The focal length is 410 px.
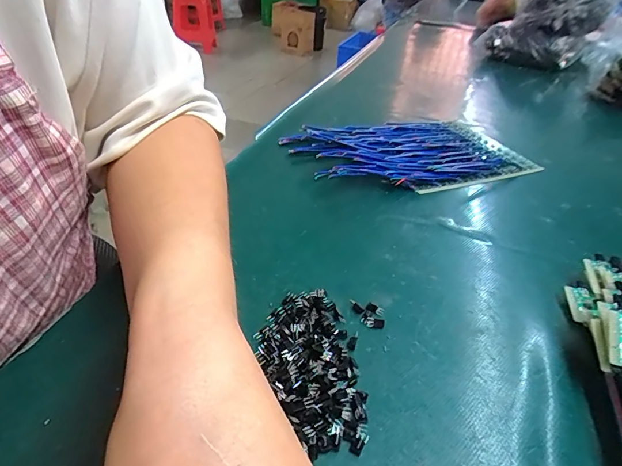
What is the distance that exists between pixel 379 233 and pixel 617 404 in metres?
0.199

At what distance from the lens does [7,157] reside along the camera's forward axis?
0.184 meters

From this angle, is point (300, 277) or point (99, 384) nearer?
point (99, 384)

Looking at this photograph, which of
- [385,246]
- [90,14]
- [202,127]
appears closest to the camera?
[90,14]

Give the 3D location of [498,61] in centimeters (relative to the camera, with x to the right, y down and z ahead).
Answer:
(48.8, -44.8, 106.2)

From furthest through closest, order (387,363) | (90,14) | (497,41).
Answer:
(497,41)
(387,363)
(90,14)

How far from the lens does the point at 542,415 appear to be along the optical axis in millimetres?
232

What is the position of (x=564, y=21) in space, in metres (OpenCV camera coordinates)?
(0.598, -0.500, 0.962)

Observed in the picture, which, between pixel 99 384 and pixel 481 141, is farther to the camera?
pixel 481 141

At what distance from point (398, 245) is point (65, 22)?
27.3 cm

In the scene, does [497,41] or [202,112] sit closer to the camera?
[202,112]

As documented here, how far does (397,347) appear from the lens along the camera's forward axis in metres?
0.262

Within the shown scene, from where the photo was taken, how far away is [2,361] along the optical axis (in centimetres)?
22.1

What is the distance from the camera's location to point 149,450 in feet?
0.397

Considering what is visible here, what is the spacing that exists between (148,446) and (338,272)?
8.19 inches

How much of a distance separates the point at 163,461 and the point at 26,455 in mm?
117

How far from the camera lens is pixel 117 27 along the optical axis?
22.7cm

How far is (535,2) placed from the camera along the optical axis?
3.145ft

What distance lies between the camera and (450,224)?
1.258 feet

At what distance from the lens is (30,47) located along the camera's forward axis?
0.185 m

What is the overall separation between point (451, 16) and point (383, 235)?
2642mm

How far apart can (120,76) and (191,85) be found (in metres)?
0.049

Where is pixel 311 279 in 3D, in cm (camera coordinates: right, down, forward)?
(0.0, 3.5, 30.4)
